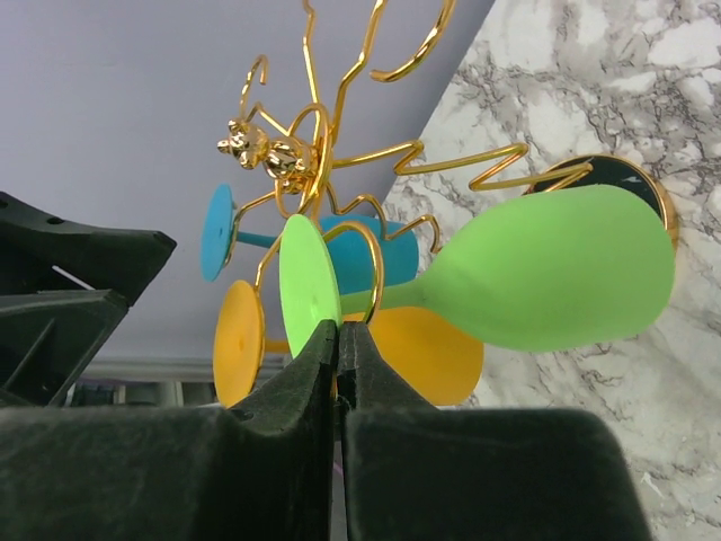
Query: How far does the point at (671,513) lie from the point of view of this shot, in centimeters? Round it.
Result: 33 centimeters
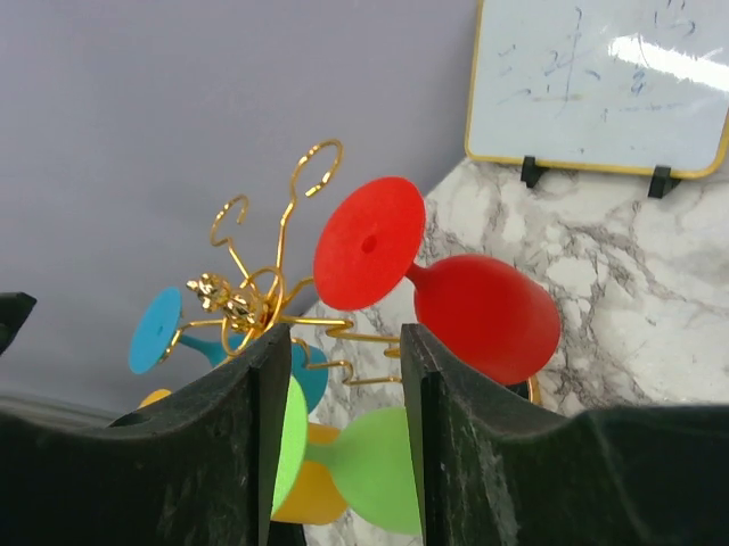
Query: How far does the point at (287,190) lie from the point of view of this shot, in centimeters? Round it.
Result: 65 centimeters
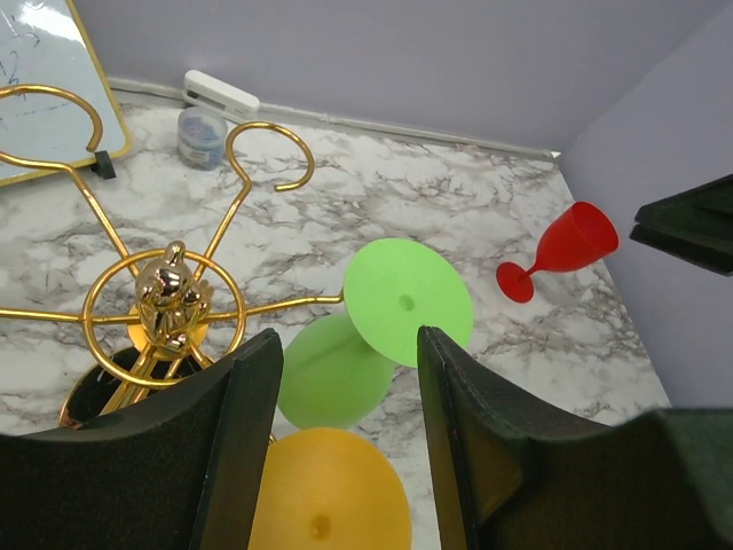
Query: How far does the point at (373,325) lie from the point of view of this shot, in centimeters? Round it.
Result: 22 centimeters
